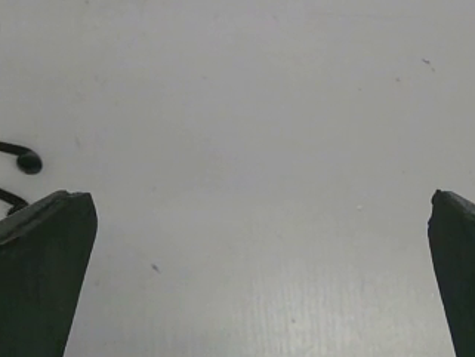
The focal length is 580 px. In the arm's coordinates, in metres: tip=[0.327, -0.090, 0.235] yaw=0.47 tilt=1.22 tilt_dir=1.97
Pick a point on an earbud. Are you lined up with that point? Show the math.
Earbud: at (27, 160)
Spot straight below the gripper: (194, 278)
Offset right in the picture ~ -0.102 m
Offset up in the picture ~ 0.065 m
Picture right, in the arm's axes = (cos(yaw), sin(yaw)) = (cos(0.47), sin(0.47)) = (0.892, 0.453)
Picture up, in the arm's axes = (-sin(yaw), cos(yaw)) = (-0.453, 0.892)
Move = offset right * picture right + offset up * picture up = -0.102 * (0.892, 0.453) + 0.065 * (-0.453, 0.892) = (-0.120, 0.012) m
Target = tip + move = (0.327, -0.090) + (-0.120, 0.012) = (0.207, -0.078) m
Length of the move = sqrt((-0.120)**2 + 0.012**2) = 0.121 m
Lined up (within 0.02 m)? 0.121 >= 0.02, so no
